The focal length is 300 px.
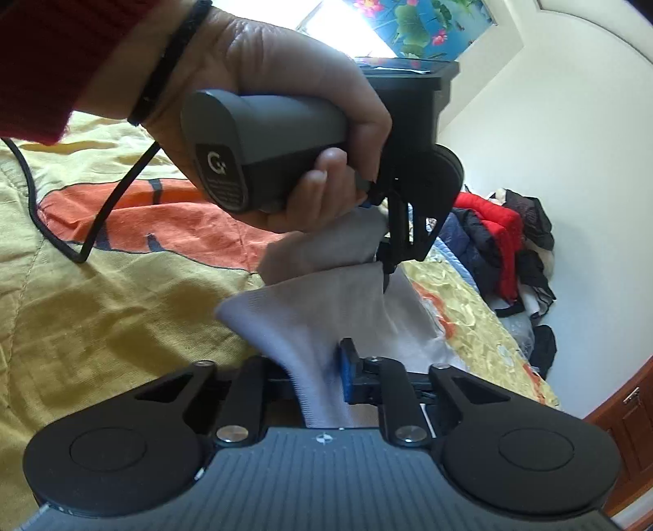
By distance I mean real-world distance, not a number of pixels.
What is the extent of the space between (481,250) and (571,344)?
39.67 inches

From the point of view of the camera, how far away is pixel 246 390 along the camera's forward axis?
0.246ft

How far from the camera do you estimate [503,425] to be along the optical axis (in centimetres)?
5.3

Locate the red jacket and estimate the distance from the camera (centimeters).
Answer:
(494, 220), 139.4 centimeters

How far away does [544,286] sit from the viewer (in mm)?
1456

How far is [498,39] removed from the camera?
73.71 inches

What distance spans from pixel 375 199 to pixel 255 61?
12.2 cm

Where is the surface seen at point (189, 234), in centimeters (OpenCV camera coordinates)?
(-7.6, -2.3, 16.3)

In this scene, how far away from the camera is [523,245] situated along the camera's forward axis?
4.725ft

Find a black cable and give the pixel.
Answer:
(80, 256)

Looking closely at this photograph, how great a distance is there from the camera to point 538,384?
21.45 inches

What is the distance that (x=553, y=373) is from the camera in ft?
4.895

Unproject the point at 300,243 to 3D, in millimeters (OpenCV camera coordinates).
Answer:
(-12, -16, 161)

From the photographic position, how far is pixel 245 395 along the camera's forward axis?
0.236 feet

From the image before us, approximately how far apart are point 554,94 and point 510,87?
1.547 ft

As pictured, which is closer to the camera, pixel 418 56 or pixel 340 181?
pixel 340 181

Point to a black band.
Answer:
[171,61]

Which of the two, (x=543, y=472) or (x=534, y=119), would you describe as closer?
(x=543, y=472)

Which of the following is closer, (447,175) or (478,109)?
(447,175)

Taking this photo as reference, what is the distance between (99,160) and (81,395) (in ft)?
0.483
